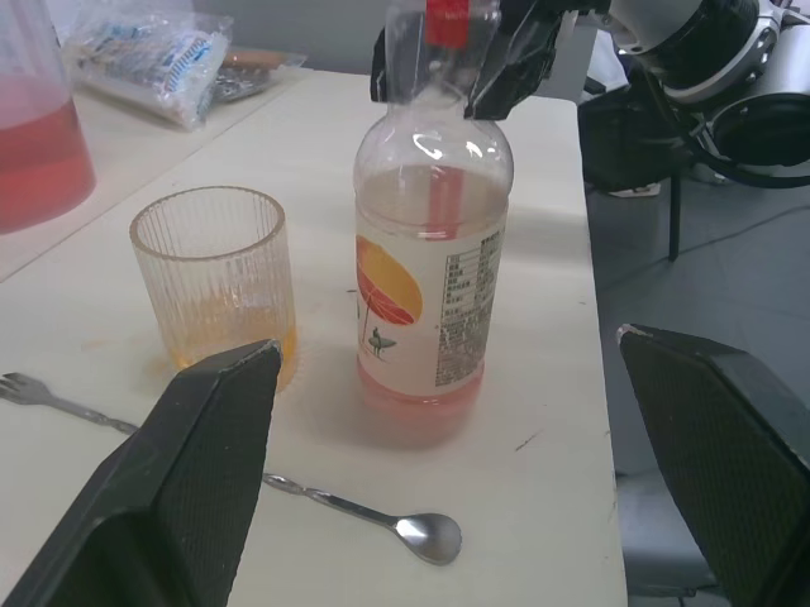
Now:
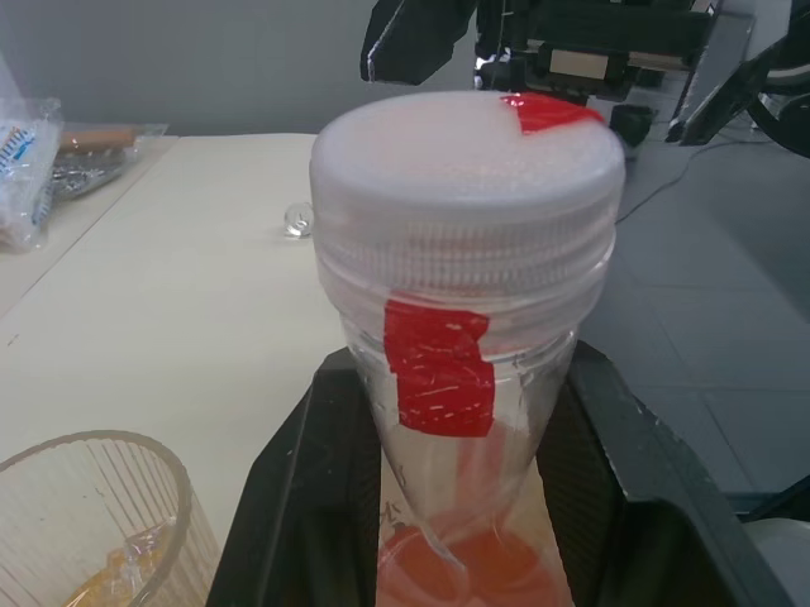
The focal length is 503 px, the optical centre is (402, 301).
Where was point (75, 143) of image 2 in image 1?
[235, 60]
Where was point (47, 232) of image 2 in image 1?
[205, 121]
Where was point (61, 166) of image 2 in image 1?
[222, 74]
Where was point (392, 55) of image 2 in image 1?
out of view
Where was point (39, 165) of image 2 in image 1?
[210, 67]
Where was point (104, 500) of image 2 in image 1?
[232, 232]
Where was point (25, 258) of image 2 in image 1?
[188, 136]
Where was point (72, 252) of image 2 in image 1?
[221, 137]
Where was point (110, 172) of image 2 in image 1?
[257, 86]
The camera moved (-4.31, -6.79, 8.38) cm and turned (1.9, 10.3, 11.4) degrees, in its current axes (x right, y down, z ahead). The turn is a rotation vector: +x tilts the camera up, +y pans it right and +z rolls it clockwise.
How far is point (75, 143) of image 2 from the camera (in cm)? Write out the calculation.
In image 1: (235, 60)
Lens distortion: small
Corrected for the turn = (235, 60) rotated by (-1.9, -10.3, -11.4) degrees = (83, 109)
Shift in y = 109 - 143 = -34 px
Pixels from centre = 109 - 301 = -192 px
Depth = (focal length · move down - pixels from centre · move ahead) / shift = (503 · (-6.79) - (-192) · 8.38) / (-34) = (-3415.37 - (-1608.96)) / (-34) = -1806.41 / (-34) = 53.1 cm
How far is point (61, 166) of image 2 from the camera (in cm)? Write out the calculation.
In image 1: (222, 74)
Lens distortion: small
Corrected for the turn = (222, 74) rotated by (-1.9, -10.3, -11.4) degrees = (71, 126)
Shift in y = 126 - 166 = -40 px
Pixels from centre = 126 - 301 = -175 px
Depth = (focal length · move down - pixels from centre · move ahead) / shift = (503 · (-6.79) - (-175) · 8.38) / (-40) = (-3415.37 - (-1466.5)) / (-40) = -1948.87 / (-40) = 48.7 cm
